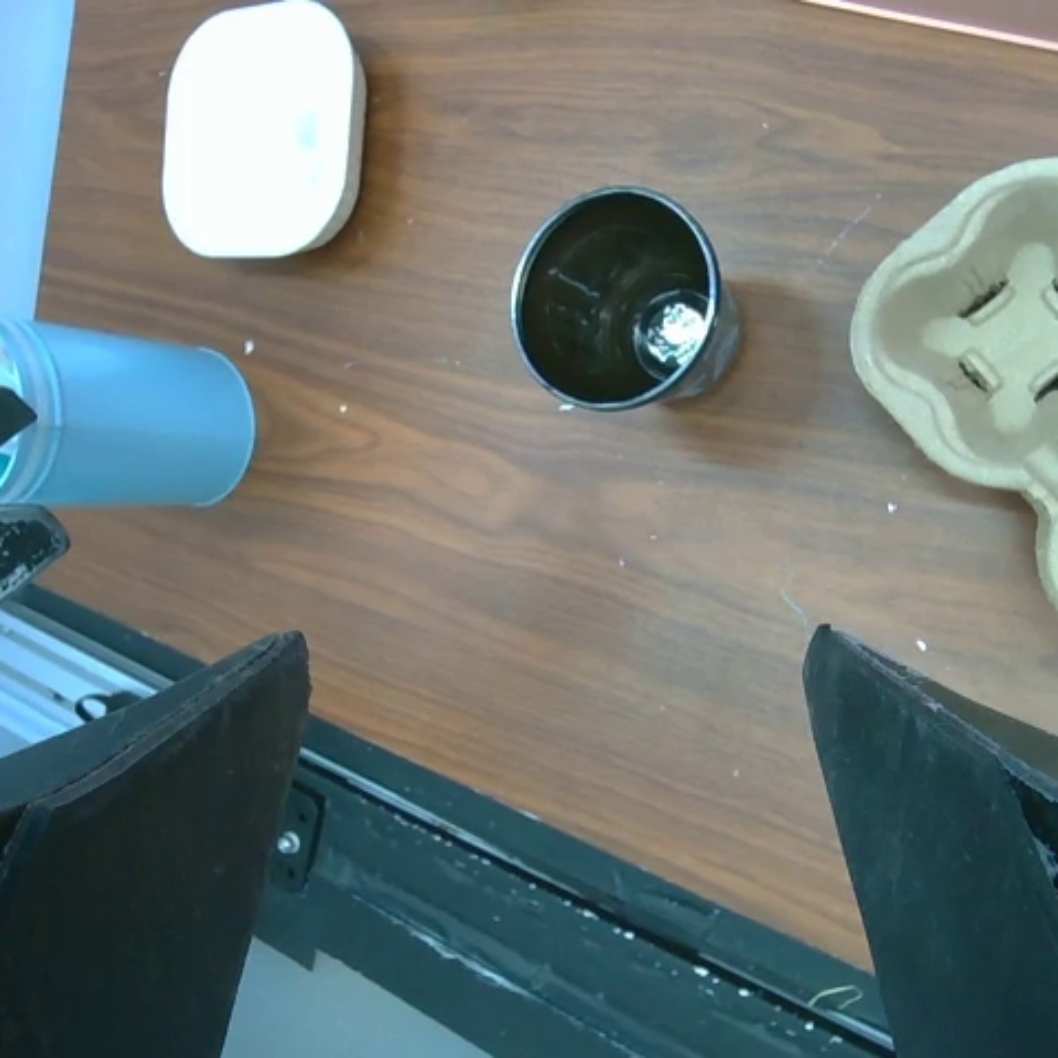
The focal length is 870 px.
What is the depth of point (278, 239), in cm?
50.6
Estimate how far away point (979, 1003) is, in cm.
8.9
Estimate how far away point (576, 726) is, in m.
0.477
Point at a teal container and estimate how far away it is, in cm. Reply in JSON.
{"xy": [144, 419], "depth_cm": 49.1}
